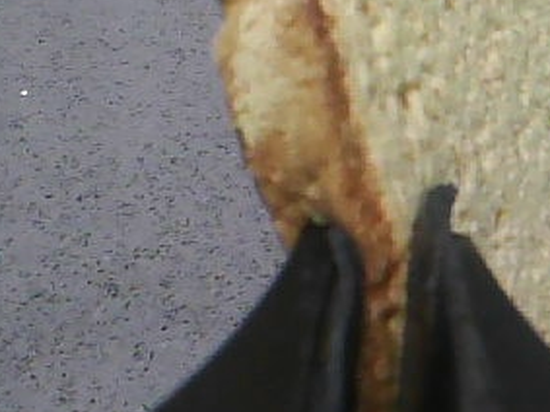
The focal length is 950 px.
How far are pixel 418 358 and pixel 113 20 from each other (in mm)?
483

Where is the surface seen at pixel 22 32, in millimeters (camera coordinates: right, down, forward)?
(-142, -99, 553)

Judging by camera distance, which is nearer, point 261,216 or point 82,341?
point 82,341

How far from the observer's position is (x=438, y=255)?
0.357 ft

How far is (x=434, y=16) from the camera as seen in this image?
13.2 centimetres

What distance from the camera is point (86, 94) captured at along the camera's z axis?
0.499 m

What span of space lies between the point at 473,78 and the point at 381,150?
2.7 centimetres

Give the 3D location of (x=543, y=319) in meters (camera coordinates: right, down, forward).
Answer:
(0.040, 0.017, 0.141)

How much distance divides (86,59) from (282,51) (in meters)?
0.425

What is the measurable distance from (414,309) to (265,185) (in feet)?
0.083

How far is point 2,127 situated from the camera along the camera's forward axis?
48.0cm

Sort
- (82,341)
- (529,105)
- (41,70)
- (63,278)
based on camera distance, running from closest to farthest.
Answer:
1. (529,105)
2. (82,341)
3. (63,278)
4. (41,70)

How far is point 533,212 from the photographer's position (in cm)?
14.2

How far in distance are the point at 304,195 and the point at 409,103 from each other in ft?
0.063

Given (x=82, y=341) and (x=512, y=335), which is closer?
(x=512, y=335)

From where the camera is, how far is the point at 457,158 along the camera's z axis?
0.130 metres

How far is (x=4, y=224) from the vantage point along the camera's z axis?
1.390ft

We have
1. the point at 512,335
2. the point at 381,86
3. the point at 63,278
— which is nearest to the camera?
the point at 512,335

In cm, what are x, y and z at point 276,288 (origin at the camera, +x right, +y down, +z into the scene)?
(0.0, 0.9, 10.4)

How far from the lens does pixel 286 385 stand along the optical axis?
83 mm

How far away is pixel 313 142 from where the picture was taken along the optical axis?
0.380 feet

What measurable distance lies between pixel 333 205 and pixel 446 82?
1.11 inches
